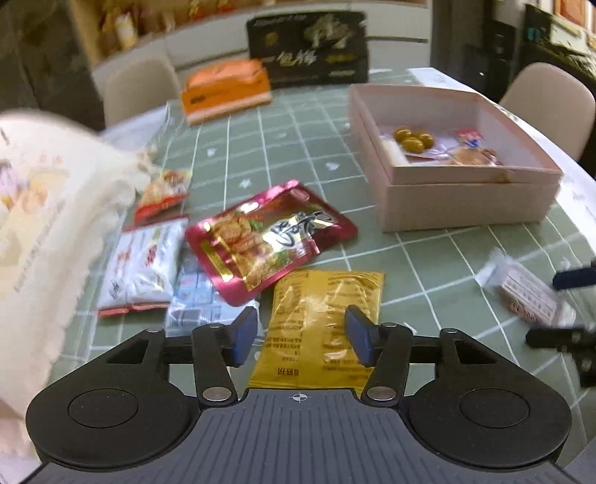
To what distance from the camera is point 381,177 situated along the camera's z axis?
0.691 ft

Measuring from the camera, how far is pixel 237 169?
316 mm

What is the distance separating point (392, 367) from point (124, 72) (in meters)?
1.354

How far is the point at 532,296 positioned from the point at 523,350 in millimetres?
52

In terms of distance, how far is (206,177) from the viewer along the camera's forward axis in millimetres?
314

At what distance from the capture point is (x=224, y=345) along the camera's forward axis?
0.088 metres

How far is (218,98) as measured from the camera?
1.331ft

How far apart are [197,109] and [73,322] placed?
37.4cm

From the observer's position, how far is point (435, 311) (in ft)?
0.591

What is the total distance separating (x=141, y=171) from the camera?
1.089ft

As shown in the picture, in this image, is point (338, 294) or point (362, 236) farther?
point (362, 236)

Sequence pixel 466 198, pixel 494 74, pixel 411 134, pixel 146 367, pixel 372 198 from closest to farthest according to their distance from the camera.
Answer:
pixel 146 367
pixel 466 198
pixel 372 198
pixel 411 134
pixel 494 74

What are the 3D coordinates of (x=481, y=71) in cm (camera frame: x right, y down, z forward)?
(140.6, -132.8, 146.3)

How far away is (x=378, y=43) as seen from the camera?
39.66 inches

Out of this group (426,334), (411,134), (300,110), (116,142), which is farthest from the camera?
(116,142)

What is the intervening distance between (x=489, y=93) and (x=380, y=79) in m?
1.883

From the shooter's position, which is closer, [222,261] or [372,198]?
[222,261]

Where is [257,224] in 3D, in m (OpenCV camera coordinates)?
(-0.033, -0.017, 0.228)

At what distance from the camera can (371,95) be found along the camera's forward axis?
30.7 centimetres

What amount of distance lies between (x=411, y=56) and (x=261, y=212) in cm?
135.2

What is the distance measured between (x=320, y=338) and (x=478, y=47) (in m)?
2.463

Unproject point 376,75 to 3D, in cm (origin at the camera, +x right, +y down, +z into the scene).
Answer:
(17.0, -36.7, 50.3)
